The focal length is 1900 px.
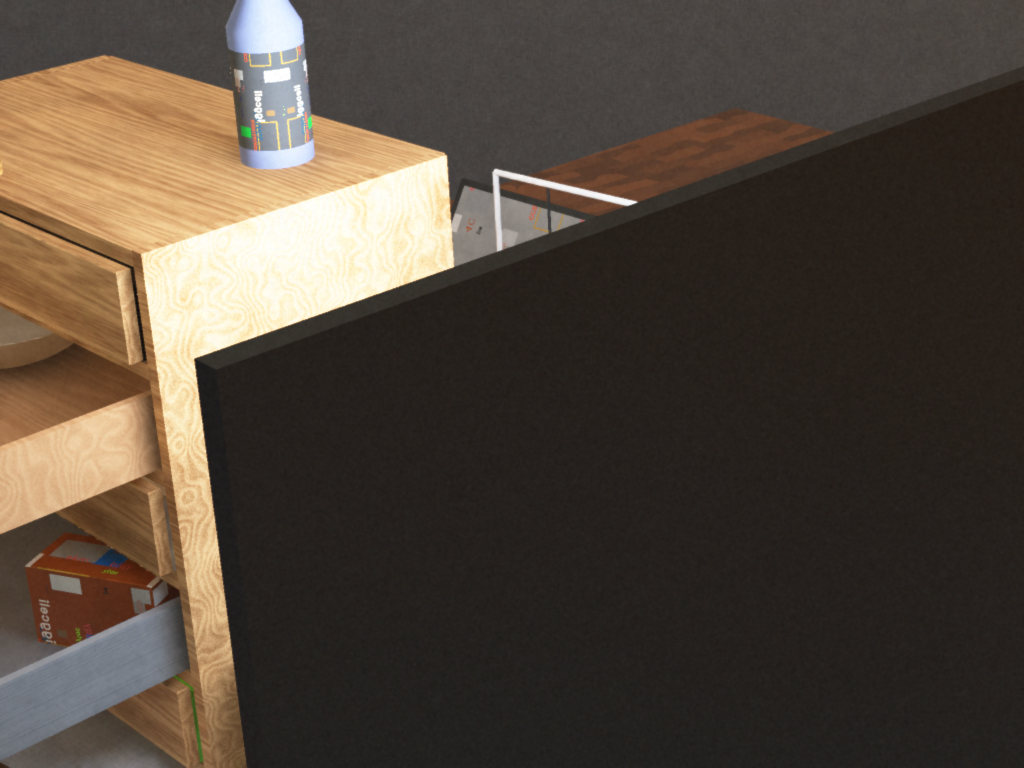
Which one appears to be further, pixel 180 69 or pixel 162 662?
pixel 180 69

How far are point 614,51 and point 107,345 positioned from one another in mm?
3023

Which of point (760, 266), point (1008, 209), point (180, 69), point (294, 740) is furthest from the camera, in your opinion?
point (180, 69)

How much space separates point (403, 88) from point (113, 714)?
2.818 metres

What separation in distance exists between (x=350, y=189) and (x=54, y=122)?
0.353 meters

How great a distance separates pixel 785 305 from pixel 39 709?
648 millimetres

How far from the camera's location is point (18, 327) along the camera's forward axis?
67.28 inches

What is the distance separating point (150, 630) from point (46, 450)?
0.627ft

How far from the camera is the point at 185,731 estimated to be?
1542mm

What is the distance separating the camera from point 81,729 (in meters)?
1.639

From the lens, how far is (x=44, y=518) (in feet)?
5.801

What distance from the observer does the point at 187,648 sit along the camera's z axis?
152.1 centimetres

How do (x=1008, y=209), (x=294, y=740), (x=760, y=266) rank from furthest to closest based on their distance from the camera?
(x=1008, y=209), (x=760, y=266), (x=294, y=740)

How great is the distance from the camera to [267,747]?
1.025m

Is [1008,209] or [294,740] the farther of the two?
[1008,209]

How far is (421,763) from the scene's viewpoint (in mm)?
1109

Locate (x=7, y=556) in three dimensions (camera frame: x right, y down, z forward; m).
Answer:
(-0.452, 0.154, 1.706)

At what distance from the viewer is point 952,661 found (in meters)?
1.477

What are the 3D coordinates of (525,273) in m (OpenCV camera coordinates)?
(0.007, -0.061, 1.051)

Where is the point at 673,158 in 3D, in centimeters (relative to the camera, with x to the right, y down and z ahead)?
(25.3, -35.4, 298.9)

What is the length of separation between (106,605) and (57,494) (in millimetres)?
162

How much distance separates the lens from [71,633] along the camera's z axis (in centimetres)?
155.2

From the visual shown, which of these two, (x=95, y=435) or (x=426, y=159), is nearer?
(x=95, y=435)
